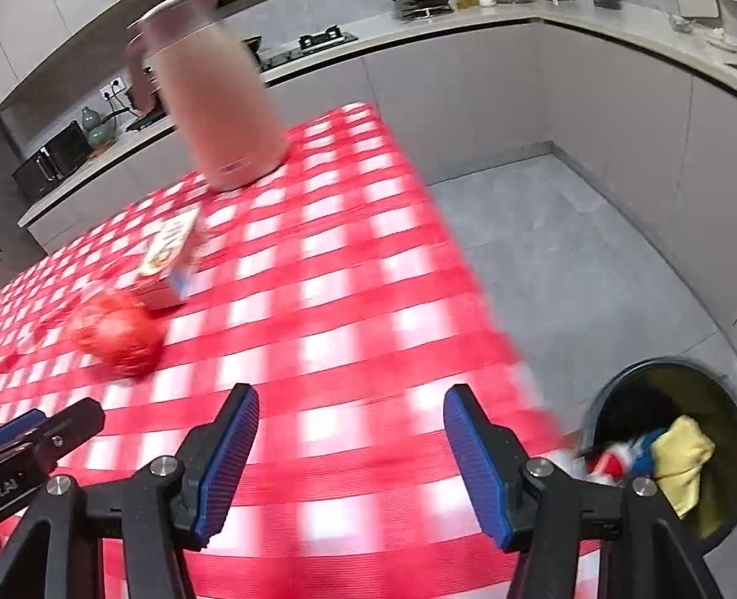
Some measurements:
Looking through the camera, pixel (610, 49) is about 1.0 metres away.
The photo places pixel (304, 161) at a depth of 0.4 metres.
The distance from the camera to pixel (475, 214) is 1.7 metres.
The distance from the camera to pixel (302, 117) comes out to 1.5 metres.
